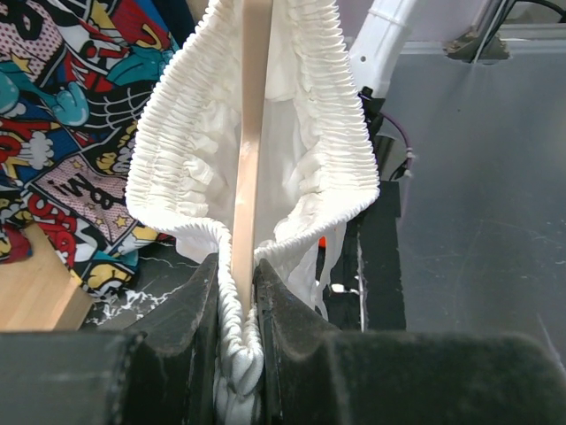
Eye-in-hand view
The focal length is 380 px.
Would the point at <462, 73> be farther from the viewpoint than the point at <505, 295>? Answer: yes
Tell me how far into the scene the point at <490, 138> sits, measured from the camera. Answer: I'd estimate 65.6 cm.
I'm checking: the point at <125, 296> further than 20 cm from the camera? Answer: yes
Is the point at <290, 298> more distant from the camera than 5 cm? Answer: yes
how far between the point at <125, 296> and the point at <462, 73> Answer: The distance is about 70.0 cm.
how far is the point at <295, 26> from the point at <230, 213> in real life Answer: Best guess: 9.1 cm.
